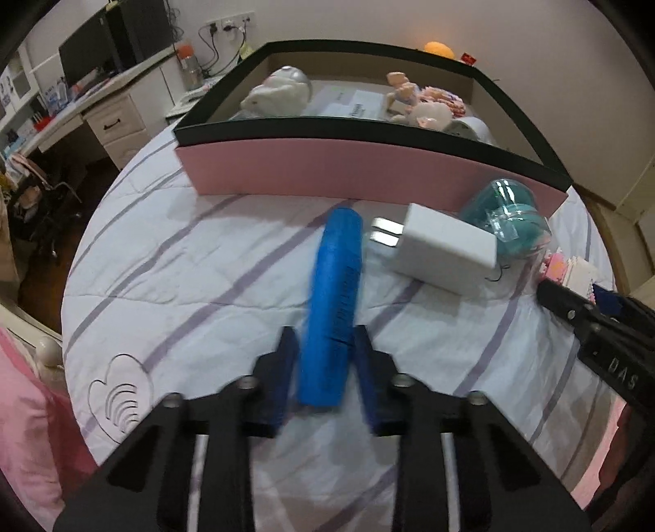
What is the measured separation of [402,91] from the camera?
0.545 feet

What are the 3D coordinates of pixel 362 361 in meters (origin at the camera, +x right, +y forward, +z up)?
(0.016, 0.095, -0.037)

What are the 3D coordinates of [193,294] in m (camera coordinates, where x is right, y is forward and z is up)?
(-0.073, 0.131, -0.014)

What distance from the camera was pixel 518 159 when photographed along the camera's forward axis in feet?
0.364

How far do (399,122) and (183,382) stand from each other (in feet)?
0.809

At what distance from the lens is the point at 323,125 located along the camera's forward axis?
121 mm

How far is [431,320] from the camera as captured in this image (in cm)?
12.4

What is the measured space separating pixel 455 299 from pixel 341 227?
77mm

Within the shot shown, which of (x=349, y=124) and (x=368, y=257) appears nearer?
(x=349, y=124)

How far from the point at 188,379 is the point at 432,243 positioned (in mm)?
140

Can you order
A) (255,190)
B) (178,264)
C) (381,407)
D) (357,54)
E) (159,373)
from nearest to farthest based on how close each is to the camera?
(381,407)
(159,373)
(178,264)
(255,190)
(357,54)

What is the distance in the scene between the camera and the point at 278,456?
0.305 feet

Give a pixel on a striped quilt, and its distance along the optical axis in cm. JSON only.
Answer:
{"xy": [213, 261], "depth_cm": 14.1}

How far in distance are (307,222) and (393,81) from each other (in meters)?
0.160

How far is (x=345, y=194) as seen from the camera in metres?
0.163

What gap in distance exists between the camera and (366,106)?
161 mm

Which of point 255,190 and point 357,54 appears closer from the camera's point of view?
point 255,190

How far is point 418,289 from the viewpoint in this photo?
5.22 inches
